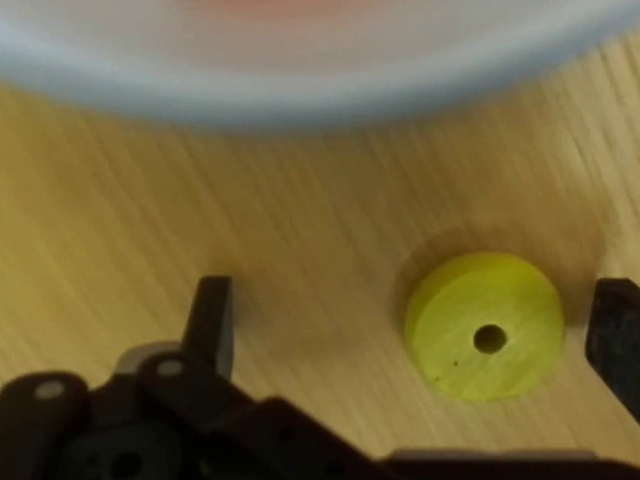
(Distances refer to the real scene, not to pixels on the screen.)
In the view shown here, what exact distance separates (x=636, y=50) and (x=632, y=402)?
0.248ft

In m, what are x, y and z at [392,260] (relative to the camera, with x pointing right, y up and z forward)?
(0.017, -0.005, 0.164)

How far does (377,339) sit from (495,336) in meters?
0.028

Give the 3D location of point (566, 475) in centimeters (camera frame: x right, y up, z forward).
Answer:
(3.3, -3.2, 9.6)

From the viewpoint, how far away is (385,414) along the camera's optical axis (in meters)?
0.179

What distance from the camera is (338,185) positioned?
15.6 cm

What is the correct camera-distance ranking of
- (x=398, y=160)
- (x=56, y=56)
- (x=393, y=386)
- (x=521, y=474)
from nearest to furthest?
(x=56, y=56) < (x=521, y=474) < (x=398, y=160) < (x=393, y=386)

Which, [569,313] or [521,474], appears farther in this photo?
[569,313]

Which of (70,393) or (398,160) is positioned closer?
(70,393)

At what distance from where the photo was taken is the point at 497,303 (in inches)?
6.22

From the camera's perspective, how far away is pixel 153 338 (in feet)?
0.546

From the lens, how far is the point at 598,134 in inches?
6.14

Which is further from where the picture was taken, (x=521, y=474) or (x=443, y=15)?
(x=521, y=474)

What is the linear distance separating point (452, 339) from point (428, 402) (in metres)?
0.026

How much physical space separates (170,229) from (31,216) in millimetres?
32

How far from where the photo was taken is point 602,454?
0.188m

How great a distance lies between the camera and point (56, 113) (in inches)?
5.73

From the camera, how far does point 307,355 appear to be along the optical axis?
0.561 feet

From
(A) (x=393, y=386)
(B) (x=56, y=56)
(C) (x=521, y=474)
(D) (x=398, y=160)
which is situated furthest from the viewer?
(A) (x=393, y=386)

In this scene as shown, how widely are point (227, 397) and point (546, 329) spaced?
8.6 centimetres

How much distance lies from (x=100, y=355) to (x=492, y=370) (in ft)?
0.312

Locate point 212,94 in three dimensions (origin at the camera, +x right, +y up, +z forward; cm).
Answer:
(-0.7, 0.9, 4.0)

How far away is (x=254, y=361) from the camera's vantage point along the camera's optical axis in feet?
0.560
